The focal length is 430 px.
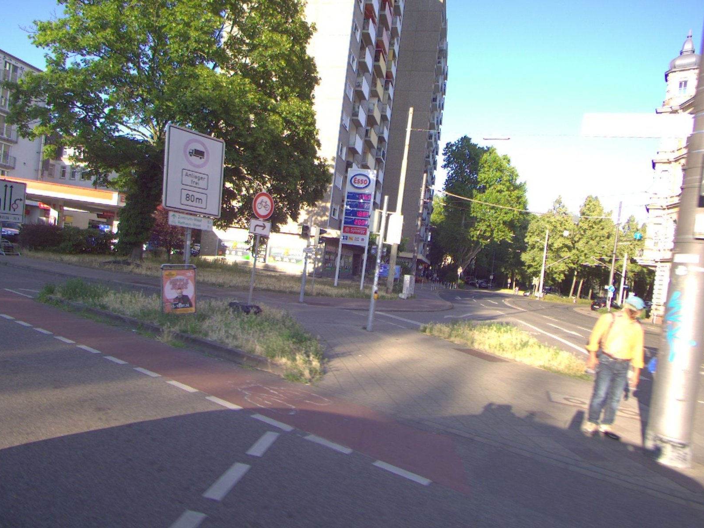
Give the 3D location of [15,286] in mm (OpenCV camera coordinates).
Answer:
(-8960, 589, 11561)

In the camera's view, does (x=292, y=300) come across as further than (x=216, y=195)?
Yes

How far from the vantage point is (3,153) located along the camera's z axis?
156 ft

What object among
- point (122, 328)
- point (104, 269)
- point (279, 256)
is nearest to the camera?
point (122, 328)

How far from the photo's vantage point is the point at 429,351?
946cm

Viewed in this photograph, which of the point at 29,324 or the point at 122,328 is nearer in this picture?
the point at 29,324

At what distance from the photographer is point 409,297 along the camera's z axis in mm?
27305

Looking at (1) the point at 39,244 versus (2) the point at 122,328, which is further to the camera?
(1) the point at 39,244

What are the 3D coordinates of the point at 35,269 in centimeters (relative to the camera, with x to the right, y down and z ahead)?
(-1247, 23, 1713)

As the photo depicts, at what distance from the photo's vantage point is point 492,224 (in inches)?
2806

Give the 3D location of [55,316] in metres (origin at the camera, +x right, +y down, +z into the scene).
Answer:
(-5.67, 0.97, 8.28)

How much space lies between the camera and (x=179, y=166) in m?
8.59

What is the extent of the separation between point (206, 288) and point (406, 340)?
33.2 ft

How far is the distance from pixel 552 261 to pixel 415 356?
228 feet

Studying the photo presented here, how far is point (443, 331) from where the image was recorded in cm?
1218

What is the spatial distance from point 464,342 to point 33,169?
57677mm

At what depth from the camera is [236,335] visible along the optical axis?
7.61 metres

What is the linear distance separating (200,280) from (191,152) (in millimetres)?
9220

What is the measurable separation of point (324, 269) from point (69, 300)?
3027 cm

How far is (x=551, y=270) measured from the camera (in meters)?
70.7

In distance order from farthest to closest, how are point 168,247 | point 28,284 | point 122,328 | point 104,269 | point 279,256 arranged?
point 279,256
point 168,247
point 104,269
point 28,284
point 122,328

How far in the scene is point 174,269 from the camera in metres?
21.8

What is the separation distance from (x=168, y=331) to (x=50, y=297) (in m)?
4.51
